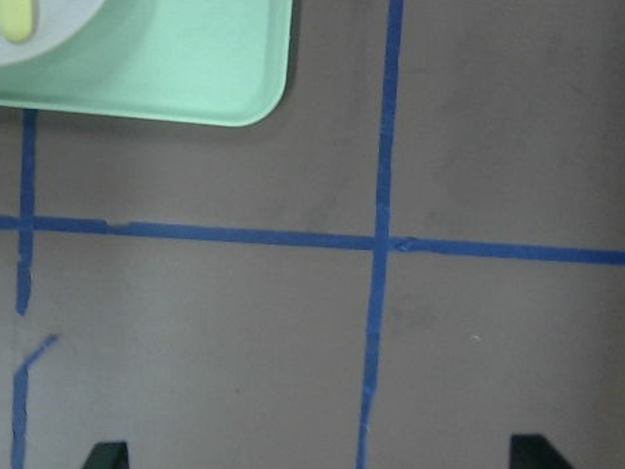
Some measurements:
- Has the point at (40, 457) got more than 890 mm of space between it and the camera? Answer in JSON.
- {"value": false}
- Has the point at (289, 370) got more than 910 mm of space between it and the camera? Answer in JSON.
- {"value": false}
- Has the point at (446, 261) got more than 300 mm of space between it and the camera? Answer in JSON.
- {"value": true}
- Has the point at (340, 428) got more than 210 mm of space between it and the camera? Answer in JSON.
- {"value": true}
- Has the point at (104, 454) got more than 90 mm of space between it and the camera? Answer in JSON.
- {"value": true}
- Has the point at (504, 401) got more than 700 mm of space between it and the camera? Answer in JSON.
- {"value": false}
